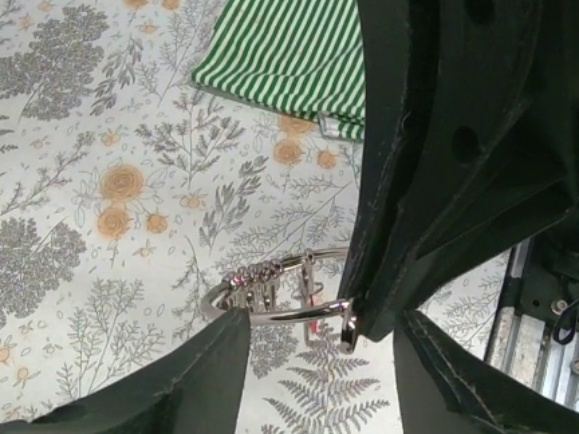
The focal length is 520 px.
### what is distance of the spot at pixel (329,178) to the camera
0.510 m.

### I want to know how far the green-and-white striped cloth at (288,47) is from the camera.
0.565 m.

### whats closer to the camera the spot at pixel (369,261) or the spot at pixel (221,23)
The spot at pixel (369,261).

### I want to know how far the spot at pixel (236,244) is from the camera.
0.478 m.

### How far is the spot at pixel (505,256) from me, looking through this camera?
0.475 m.

